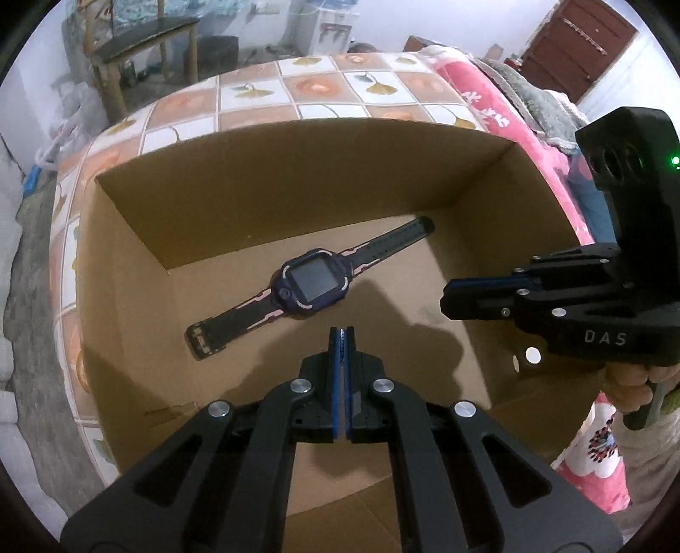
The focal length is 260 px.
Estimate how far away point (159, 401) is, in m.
0.10
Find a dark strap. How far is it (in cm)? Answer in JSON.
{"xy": [369, 254], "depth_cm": 21.7}
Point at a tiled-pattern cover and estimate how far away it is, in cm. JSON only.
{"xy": [350, 85], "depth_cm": 32.7}
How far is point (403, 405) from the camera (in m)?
0.07
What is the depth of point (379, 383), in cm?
7.9
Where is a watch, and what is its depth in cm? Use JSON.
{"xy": [313, 281], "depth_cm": 18.6}
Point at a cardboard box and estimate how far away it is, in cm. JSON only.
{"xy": [187, 229], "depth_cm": 15.1}
